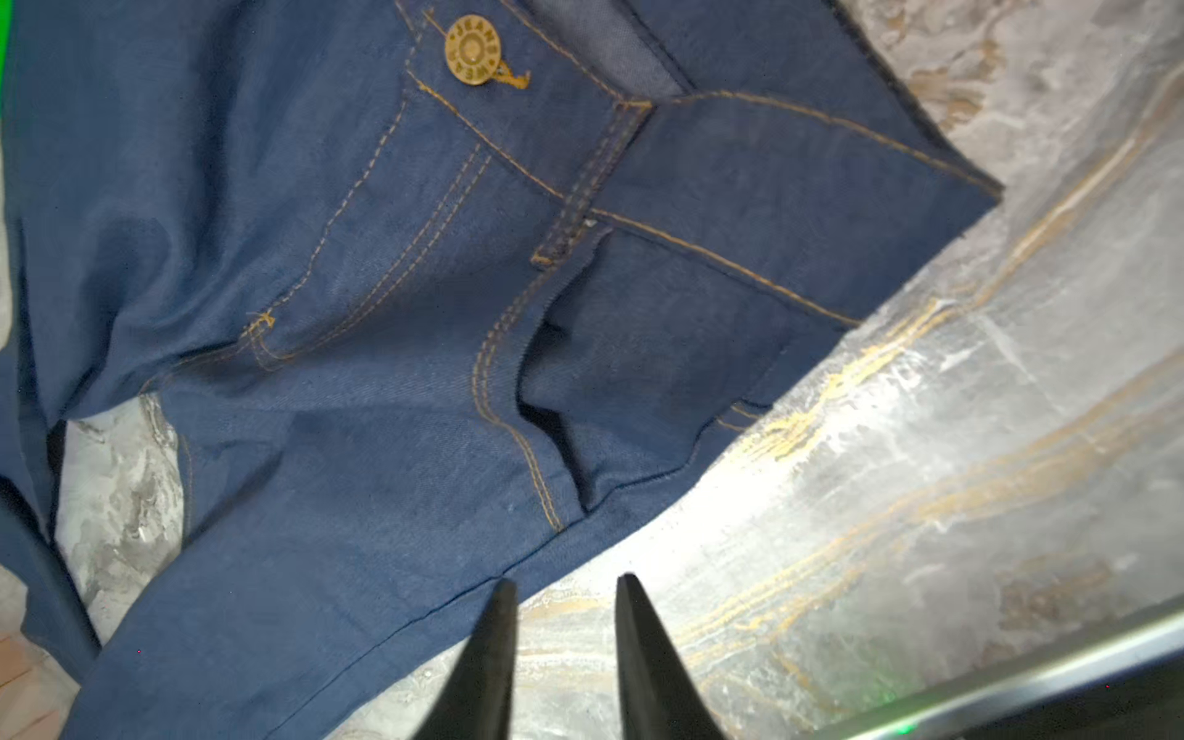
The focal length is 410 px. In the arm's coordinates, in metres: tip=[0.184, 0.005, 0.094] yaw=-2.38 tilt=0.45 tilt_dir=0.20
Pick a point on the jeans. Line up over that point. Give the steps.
Jeans: pixel (458, 309)
Where the gripper would land: (628, 465)
Error right in the image: about -0.066 m
Error up in the image: about 0.053 m
Image right, in the arm's axes = (cos(yaw), sin(yaw)) = (cos(-2.38), sin(-2.38)) = (-0.724, -0.690)
Image up, in the arm's axes = (-sin(yaw), cos(yaw)) = (0.690, -0.724)
Move = error right * image right + error up * image up = -0.066 * (-0.724, -0.690) + 0.053 * (0.690, -0.724) = (0.084, 0.007) m
Goal = tip + move = (0.184, 0.005) + (0.084, 0.007) = (0.268, 0.012) m
Distance to move = sqrt(0.084^2 + 0.007^2) = 0.084 m
Lined up to begin with (within 0.02 m)? 0.084 >= 0.02, so no
